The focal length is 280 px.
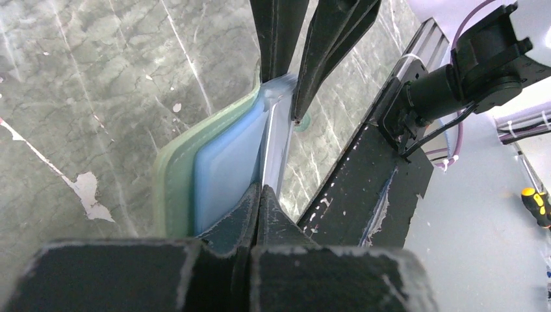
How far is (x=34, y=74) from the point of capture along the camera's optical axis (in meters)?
0.16

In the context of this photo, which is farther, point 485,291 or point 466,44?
point 485,291

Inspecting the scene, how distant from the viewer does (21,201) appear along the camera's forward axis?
14.6cm

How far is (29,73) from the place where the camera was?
0.16 meters

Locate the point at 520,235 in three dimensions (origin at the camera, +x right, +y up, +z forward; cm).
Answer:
(45.3, -14.4, 51.2)

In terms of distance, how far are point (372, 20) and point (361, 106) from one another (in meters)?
0.18

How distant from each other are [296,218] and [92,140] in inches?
6.35

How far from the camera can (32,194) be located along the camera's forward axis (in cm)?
14.9

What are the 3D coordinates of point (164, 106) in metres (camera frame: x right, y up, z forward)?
(-0.080, 0.037, 0.203)

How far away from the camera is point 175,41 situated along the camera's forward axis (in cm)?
22.3

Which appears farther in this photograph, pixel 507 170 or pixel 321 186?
pixel 507 170

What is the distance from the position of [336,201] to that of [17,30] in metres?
0.27

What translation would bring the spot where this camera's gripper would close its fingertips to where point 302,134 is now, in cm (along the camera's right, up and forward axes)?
(3.3, 4.0, 12.4)

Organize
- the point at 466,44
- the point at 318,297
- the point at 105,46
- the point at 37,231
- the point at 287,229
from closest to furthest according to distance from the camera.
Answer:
the point at 318,297 < the point at 287,229 < the point at 37,231 < the point at 105,46 < the point at 466,44

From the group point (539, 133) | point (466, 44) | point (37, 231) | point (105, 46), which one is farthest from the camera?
point (539, 133)

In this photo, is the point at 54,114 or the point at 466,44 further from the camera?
the point at 466,44

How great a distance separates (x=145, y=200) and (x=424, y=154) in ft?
1.19

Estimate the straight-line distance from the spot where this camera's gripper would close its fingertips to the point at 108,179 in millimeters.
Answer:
98

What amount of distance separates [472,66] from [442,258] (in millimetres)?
229

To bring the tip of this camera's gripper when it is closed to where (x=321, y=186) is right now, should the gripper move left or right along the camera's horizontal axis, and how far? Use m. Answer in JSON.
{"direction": "right", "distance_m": 0.051}

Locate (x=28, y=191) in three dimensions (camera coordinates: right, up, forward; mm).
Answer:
(-132, -18, 148)

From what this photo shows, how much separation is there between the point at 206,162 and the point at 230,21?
20.7 centimetres

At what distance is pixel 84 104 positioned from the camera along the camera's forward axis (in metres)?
0.17

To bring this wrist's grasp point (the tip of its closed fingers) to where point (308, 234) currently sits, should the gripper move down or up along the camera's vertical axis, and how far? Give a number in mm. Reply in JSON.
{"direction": "down", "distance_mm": 49}

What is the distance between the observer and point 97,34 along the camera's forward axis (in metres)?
0.19

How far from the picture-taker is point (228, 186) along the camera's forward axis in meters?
0.12

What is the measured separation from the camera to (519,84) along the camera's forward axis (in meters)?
0.29
